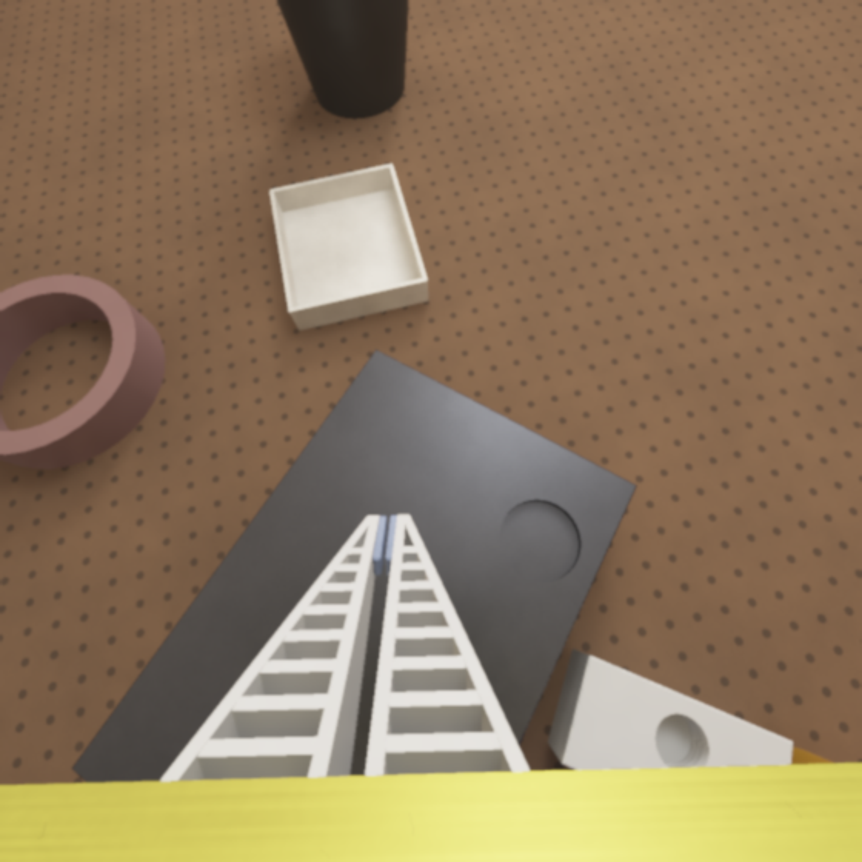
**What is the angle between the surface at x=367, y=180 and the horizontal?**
About 89 degrees

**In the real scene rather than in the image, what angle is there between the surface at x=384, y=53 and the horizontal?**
About 81 degrees

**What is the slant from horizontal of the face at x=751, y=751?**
About 0 degrees

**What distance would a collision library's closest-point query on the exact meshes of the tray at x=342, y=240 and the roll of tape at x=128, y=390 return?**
About 73 millimetres

